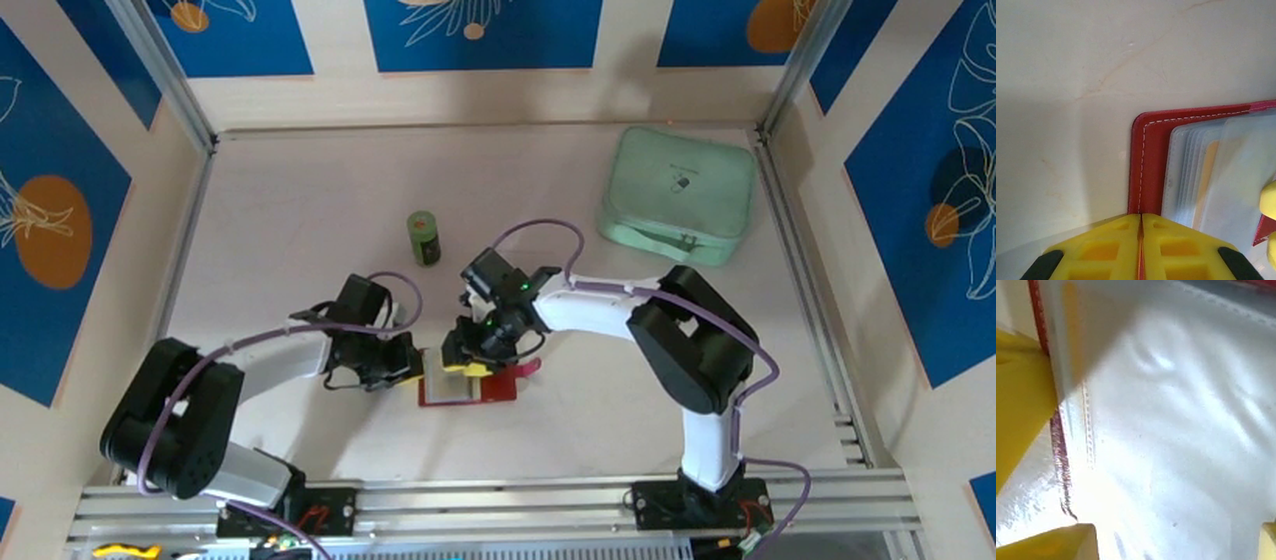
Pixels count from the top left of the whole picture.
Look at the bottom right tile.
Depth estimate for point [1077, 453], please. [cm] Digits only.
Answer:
13.4
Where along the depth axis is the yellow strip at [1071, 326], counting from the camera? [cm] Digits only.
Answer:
10.7
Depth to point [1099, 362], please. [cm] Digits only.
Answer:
10.6
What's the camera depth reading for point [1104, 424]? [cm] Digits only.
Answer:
11.7
